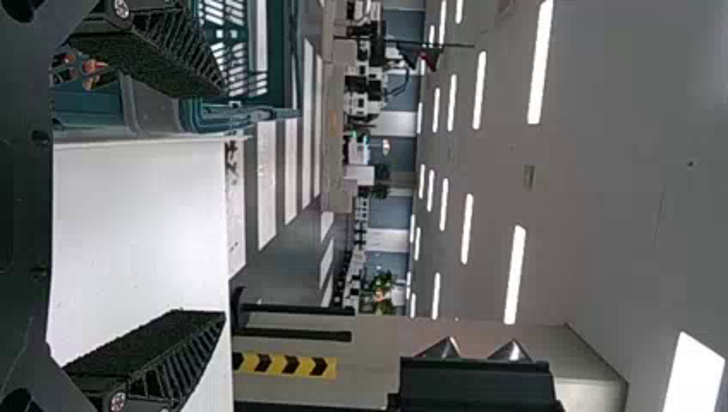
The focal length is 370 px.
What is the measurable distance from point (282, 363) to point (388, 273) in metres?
7.755

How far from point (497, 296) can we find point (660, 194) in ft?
9.830

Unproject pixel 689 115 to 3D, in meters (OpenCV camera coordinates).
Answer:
(1.768, -0.482, 2.006)

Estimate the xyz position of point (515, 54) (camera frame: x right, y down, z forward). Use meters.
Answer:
(1.944, -1.928, 4.744)

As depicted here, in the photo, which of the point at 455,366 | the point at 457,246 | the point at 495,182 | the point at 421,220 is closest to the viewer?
the point at 455,366

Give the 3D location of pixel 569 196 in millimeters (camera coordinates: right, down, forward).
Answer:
(1789, -67, 3234)

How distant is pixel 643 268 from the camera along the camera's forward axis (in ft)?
7.526

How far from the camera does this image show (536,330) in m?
3.040

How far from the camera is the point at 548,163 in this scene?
3660 millimetres

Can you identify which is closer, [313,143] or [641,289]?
[641,289]

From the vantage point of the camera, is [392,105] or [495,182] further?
[392,105]

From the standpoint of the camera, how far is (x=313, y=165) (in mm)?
5787

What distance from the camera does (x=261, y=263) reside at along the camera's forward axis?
3378 mm

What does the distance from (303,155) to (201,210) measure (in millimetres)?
4471

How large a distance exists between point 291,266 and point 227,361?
13.086 ft

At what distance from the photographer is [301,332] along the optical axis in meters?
2.451

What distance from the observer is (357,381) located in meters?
2.485

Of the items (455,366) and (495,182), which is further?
(495,182)

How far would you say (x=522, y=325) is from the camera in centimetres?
312.3

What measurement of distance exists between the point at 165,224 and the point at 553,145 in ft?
12.399

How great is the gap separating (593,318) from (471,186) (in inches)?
156.38

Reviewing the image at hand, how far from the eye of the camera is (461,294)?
21.934ft

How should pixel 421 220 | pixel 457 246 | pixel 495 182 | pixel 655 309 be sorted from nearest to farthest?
pixel 655 309, pixel 495 182, pixel 457 246, pixel 421 220
